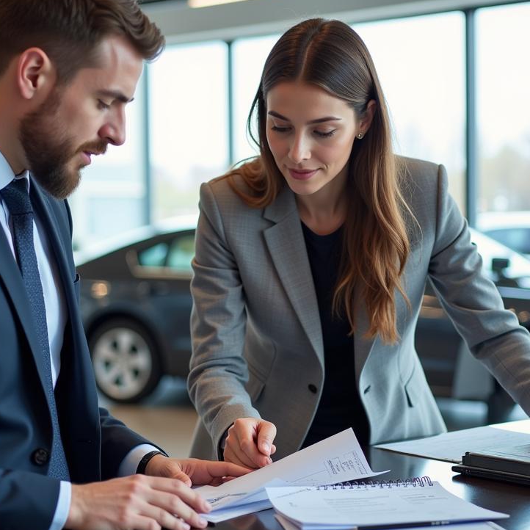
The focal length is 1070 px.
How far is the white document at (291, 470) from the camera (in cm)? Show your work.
Edges: (210, 513), (364, 453)
Real span ~ 27.3 cm
Apparent span = sqrt((364 - 210)**2 + (513 - 453)**2) = 165 px
Depth = focal length * real span / apparent span = 1070 * 27.3 / 165 = 177.0 cm
